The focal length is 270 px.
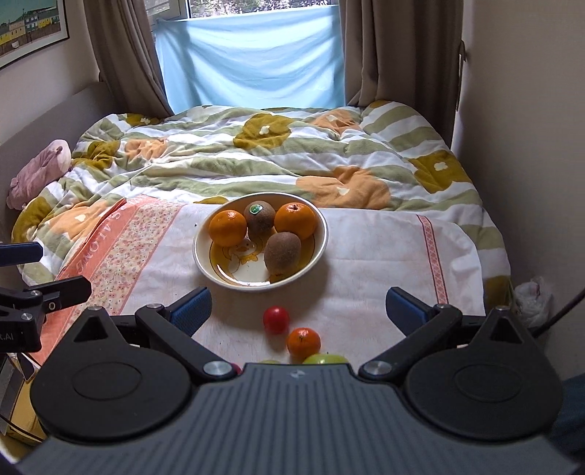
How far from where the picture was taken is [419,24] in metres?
0.925

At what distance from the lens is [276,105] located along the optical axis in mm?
1528

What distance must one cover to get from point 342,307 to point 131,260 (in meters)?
0.359

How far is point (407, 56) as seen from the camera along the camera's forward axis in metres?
1.012

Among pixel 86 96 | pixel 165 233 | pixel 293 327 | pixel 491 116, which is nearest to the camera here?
pixel 293 327

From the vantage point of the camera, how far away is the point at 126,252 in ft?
1.410

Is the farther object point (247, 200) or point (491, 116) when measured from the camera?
point (491, 116)

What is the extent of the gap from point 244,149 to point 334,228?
71.7cm

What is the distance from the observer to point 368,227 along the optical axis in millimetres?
440

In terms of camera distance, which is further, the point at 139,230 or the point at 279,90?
the point at 279,90

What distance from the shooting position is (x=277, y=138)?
100.0 cm

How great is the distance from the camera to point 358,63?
111.5cm

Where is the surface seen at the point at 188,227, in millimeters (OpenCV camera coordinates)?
(-196, 3, 468)

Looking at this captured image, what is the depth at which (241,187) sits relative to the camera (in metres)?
0.846

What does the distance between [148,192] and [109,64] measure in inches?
45.15

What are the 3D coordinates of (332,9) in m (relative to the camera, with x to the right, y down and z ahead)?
(0.196, -1.154, 1.105)

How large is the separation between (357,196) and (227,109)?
84.2 centimetres

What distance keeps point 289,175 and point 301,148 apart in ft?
0.384

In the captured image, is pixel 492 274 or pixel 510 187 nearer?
pixel 492 274

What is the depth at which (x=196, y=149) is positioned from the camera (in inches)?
41.65

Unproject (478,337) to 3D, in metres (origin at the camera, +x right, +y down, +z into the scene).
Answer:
(0.053, 0.033, 0.062)

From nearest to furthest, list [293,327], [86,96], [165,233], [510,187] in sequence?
[293,327]
[165,233]
[510,187]
[86,96]

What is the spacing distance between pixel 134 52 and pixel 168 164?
0.954 m
